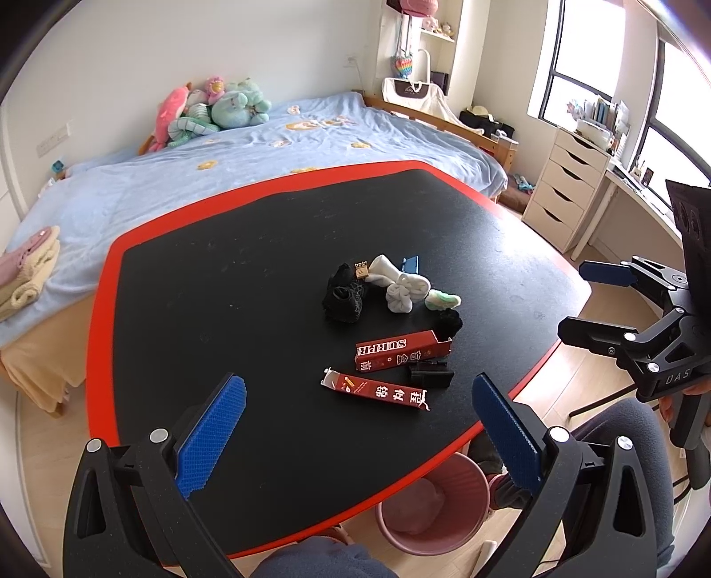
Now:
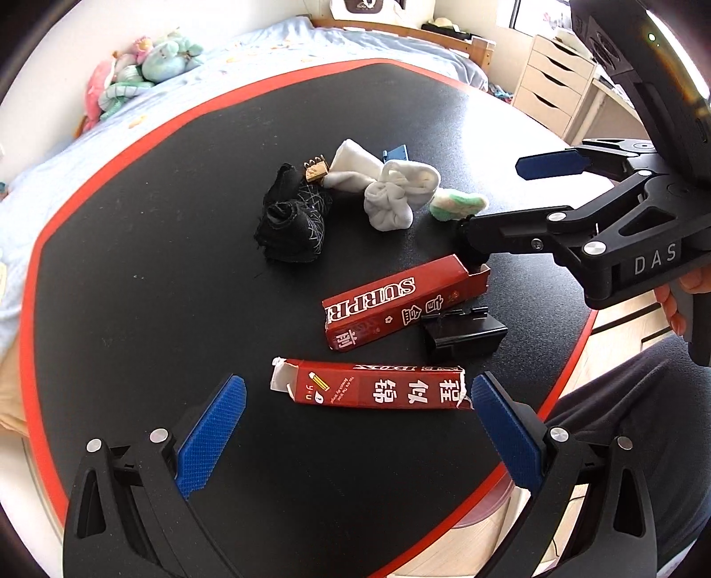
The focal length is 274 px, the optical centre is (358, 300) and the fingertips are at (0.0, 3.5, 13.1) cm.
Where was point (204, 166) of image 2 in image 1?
[283, 241]
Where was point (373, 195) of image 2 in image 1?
[391, 291]
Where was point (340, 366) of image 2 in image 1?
[361, 377]
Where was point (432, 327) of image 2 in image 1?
[413, 367]
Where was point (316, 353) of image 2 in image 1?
[349, 370]
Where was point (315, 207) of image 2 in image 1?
[358, 293]
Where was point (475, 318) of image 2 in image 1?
[439, 366]
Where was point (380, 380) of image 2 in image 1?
[380, 386]
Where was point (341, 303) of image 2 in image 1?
[366, 346]
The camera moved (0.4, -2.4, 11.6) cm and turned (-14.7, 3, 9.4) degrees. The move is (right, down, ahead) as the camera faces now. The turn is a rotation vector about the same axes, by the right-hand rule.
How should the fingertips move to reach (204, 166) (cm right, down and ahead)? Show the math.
In image 1: (283, 241)
Lens distortion: too large to triangulate
Depth by eye ≈ 19.8 cm
Right of the camera ≈ -14.0 cm
Down from the camera ≈ -12.2 cm
From the fingertips = (right, down, depth) - fingertips = (-14.0, -12.2, 19.8) - (0.0, 3.5, 13.1) = (-14.0, -15.7, 6.7) cm
Between the fingers? no
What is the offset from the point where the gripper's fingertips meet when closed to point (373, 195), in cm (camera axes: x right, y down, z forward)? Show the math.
In image 1: (391, 291)
Lens distortion: too large to triangulate
Depth by eye ≈ 14.1 cm
Right of the camera ≈ 0.8 cm
Down from the camera ≈ -5.7 cm
From the fingertips = (right, down, depth) - fingertips = (0.8, -5.7, 14.1) - (0.0, 3.5, 13.1) = (0.8, -9.2, 1.0) cm
Between the fingers? no
